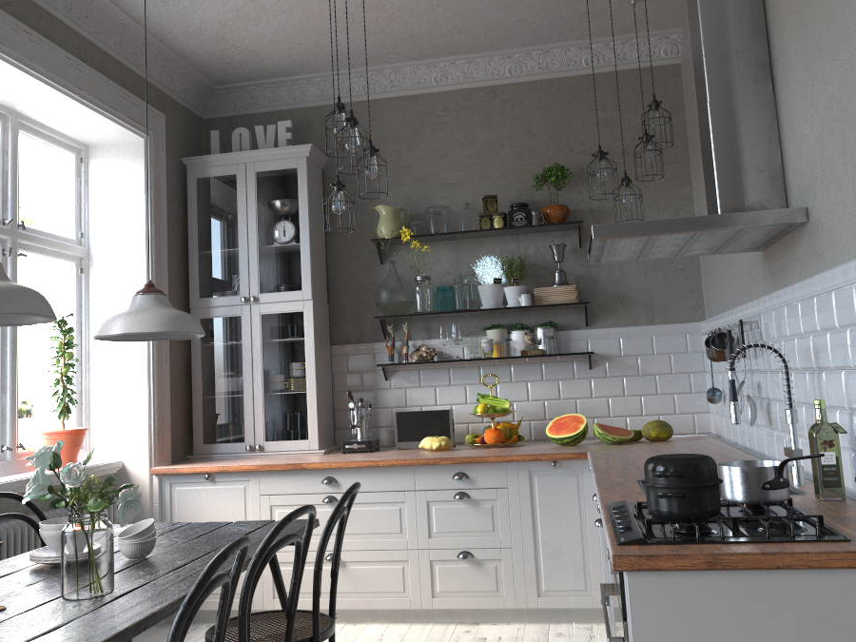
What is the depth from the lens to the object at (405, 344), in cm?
529.7
